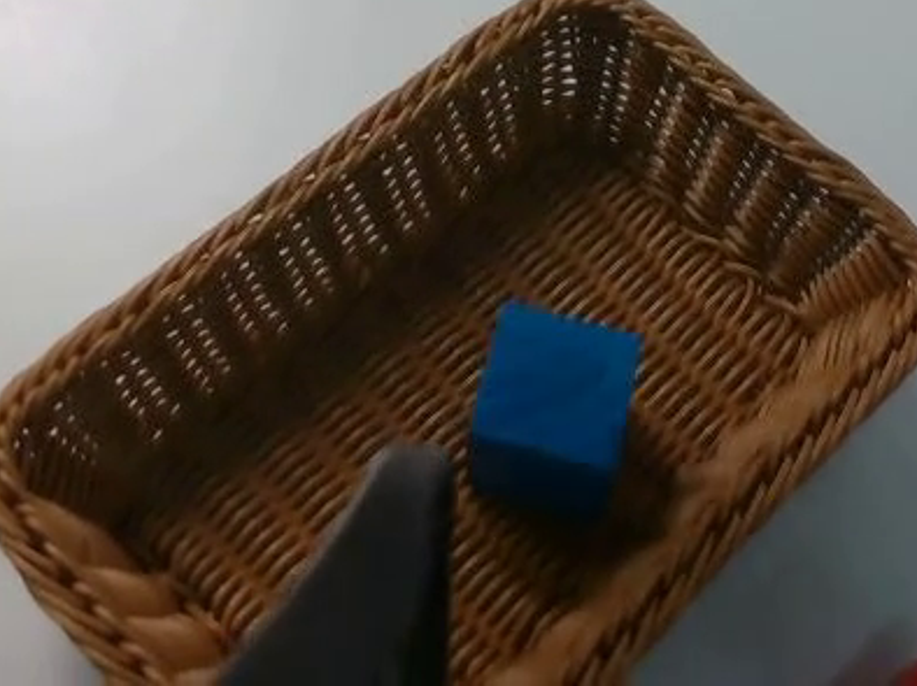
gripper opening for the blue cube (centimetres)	4.9
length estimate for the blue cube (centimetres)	7.0
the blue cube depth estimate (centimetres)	46.1
